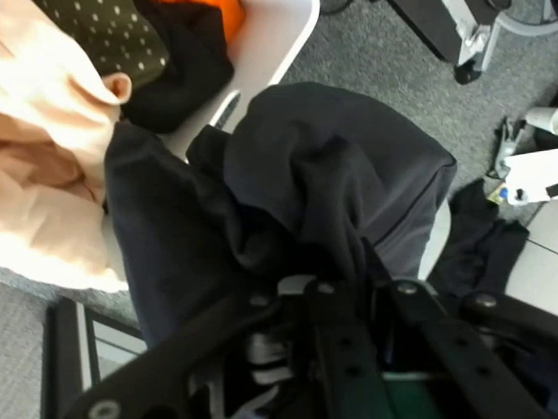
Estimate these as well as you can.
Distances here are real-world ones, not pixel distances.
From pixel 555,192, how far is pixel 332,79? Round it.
0.9 m
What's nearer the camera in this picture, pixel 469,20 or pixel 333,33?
pixel 469,20
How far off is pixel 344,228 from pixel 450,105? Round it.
1.5 m
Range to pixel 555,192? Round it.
1.7 m
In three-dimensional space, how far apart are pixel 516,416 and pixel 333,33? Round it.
1.2 m
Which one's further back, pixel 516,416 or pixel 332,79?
pixel 332,79
